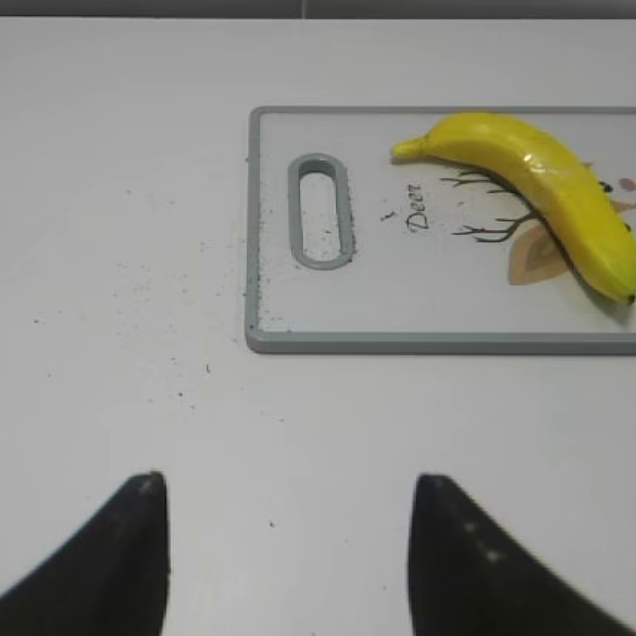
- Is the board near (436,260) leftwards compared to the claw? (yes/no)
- No
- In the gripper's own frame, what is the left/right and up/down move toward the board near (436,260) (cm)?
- Right 9.5cm, then down 4.1cm
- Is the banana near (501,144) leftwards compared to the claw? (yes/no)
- No
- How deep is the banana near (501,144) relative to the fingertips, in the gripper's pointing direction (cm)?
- 38.7cm
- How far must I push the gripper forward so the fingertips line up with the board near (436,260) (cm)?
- 33.7cm
